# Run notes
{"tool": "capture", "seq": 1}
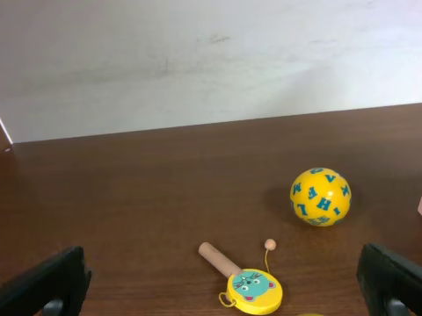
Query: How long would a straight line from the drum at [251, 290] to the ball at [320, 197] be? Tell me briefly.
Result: ~11.8 cm
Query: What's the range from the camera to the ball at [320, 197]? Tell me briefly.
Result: Somewhere near 29.2 cm.
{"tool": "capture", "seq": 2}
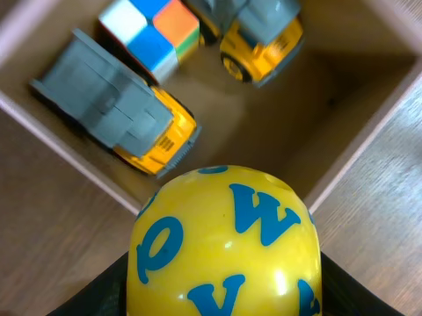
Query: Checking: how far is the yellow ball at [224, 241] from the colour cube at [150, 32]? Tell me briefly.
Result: 17.5 cm
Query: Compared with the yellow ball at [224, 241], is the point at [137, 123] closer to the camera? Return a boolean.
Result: False
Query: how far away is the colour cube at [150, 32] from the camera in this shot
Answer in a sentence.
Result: Its depth is about 20.0 cm.
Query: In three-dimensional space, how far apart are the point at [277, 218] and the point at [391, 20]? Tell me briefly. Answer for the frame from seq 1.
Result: Roughly 43.4 cm.
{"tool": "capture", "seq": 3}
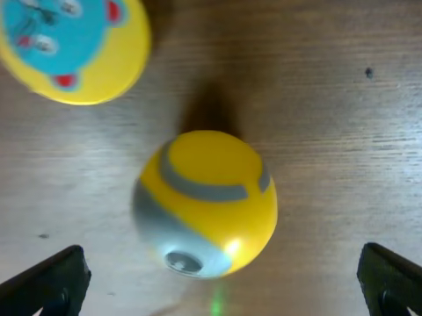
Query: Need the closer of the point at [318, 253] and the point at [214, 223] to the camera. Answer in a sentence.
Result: That's the point at [214, 223].
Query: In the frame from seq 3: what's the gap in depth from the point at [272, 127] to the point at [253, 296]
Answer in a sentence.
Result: Depth difference is 10.2 cm.
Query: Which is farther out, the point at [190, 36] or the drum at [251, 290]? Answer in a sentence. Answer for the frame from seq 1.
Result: It's the point at [190, 36].
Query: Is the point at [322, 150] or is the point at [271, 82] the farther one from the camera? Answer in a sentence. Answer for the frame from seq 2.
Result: The point at [271, 82] is the more distant one.
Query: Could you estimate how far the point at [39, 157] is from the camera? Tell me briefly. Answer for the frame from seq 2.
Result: 25.3 cm or so.
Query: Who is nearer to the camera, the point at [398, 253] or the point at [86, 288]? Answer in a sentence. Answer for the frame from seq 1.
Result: The point at [86, 288] is nearer the lens.
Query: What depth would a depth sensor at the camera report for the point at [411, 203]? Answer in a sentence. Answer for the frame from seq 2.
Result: I'd estimate 27.4 cm.
